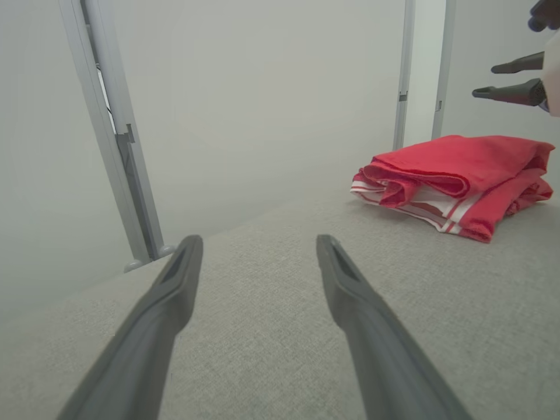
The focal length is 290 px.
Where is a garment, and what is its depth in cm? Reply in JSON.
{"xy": [459, 181], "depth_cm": 29.2}
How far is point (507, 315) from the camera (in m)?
0.20
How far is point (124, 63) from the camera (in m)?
0.49
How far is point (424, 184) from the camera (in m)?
0.32
